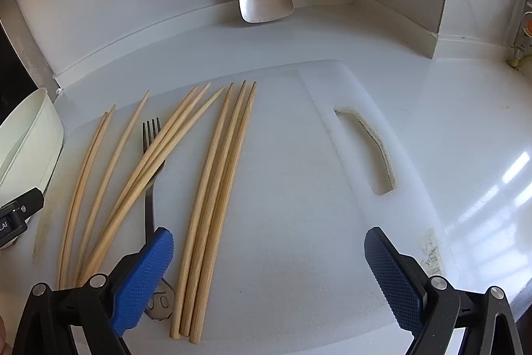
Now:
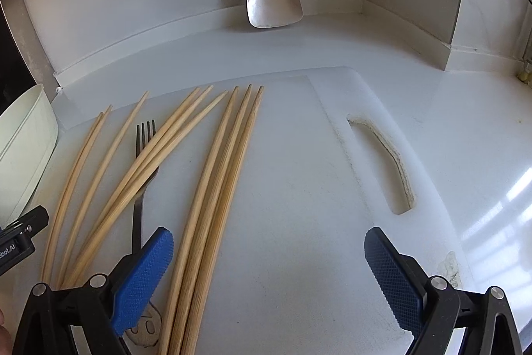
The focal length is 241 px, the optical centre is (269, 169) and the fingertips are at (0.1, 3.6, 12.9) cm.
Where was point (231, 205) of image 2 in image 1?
[231, 192]
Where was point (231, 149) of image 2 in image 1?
[229, 142]
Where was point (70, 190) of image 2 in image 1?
[82, 187]
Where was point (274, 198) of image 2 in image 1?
[269, 185]
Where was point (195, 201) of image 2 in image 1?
[199, 191]
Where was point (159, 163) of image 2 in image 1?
[165, 157]
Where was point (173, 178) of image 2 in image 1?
[178, 170]
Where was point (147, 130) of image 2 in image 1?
[152, 127]
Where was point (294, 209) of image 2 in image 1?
[287, 194]
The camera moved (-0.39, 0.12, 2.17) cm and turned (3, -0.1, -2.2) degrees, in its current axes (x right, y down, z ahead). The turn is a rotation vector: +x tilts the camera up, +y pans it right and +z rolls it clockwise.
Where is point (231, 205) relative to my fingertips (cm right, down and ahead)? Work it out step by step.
Same point in image 1: (231, 192)
Lens distortion: small
With the camera's turn undone = (231, 192) rotated by (-3, 0.1, 2.2) degrees = (230, 203)
Shift in y = 203 - 205 = -2 px, too small to triangulate
Depth by eye ≈ 15.4 cm
Right of the camera = (x - centre x) · depth / focal length = (231 - 269) · 15.4 / 241 = -2.4 cm
Down from the camera = (y - centre y) · depth / focal length = (205 - 169) · 15.4 / 241 = 2.3 cm
From the fingertips = (right, down, depth) - fingertips = (-2.4, 2.3, 15.4) - (0.1, 3.6, 12.9) = (-2.5, -1.3, 2.5) cm
If I closed now, would that point be between the fingertips? no
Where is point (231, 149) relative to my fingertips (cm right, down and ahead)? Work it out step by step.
Same point in image 1: (229, 142)
Lens distortion: small
With the camera's turn undone = (229, 142) rotated by (-3, 0.1, 2.2) degrees = (230, 153)
Shift in y = 153 - 149 = 4 px, too small to triangulate
Depth by eye ≈ 17.7 cm
Right of the camera = (x - centre x) · depth / focal length = (231 - 269) · 17.7 / 241 = -2.8 cm
Down from the camera = (y - centre y) · depth / focal length = (149 - 169) · 17.7 / 241 = -1.5 cm
From the fingertips = (right, down, depth) - fingertips = (-2.8, -1.5, 17.7) - (0.1, 3.6, 12.9) = (-2.9, -5.1, 4.8) cm
If I closed now, would that point be between the fingertips? no
